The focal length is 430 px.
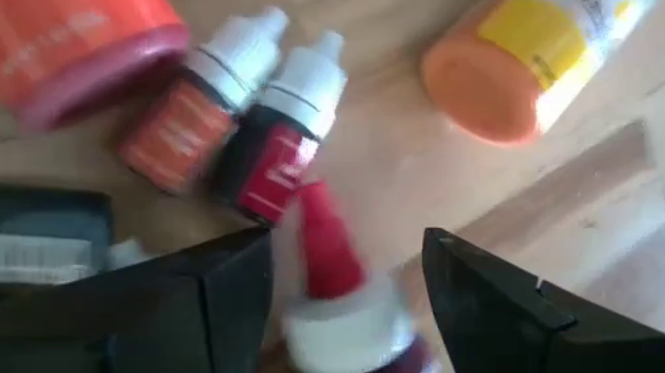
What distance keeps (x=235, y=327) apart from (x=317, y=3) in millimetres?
78

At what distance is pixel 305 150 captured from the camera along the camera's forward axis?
91mm

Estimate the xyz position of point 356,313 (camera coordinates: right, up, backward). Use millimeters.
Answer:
(5, -26, -90)

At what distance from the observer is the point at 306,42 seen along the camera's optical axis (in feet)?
0.344

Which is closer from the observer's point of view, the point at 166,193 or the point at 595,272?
the point at 166,193

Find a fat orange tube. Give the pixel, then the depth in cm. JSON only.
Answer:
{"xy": [498, 78], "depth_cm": 9.7}

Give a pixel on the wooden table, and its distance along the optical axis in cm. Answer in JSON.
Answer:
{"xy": [387, 170], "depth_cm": 11.7}

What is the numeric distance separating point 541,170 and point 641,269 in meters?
0.064

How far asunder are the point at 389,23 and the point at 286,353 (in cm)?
9.1

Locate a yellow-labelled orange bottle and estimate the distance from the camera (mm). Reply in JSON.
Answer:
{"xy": [557, 24], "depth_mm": 92}

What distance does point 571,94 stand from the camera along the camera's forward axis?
0.102 meters

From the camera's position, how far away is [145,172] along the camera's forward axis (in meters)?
0.080

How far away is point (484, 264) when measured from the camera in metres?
0.084

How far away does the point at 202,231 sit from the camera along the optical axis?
0.100 m

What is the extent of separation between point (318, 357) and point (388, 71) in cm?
7.3

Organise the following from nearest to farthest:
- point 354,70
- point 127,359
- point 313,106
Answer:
1. point 127,359
2. point 313,106
3. point 354,70

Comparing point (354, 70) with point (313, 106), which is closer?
point (313, 106)

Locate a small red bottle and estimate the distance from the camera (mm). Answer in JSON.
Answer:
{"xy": [333, 295], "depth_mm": 93}

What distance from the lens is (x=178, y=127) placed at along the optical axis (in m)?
0.079

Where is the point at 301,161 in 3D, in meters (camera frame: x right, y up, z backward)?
(-0.007, 0.005, -0.091)

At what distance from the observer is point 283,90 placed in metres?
0.090
